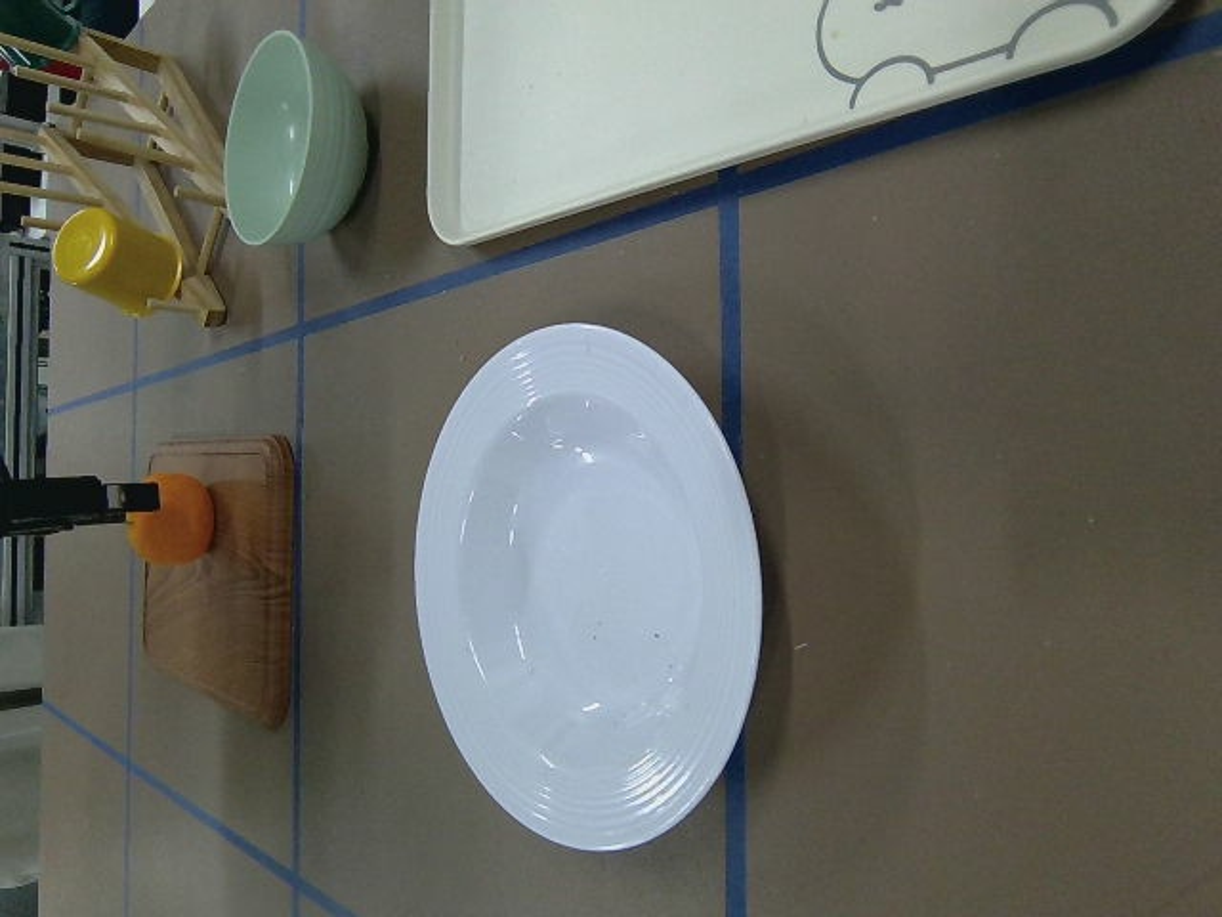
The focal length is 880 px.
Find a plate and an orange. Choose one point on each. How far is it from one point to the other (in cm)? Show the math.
Plate: at (587, 554), depth ≈ 40.8 cm
Orange: at (176, 533), depth ≈ 70.2 cm
Offset in the image plane ≈ 33.6 cm
Depth offset = 70.2 − 40.8 = 29.4 cm
Total distance = √(offset in the image plane² + depth offset²) = √(33.6² + 29.4²) = 44.6 cm
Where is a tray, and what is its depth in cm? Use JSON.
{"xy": [569, 106], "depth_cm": 42.7}
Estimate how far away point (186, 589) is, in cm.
76.6
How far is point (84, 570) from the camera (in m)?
1.062
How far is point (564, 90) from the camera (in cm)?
43.1
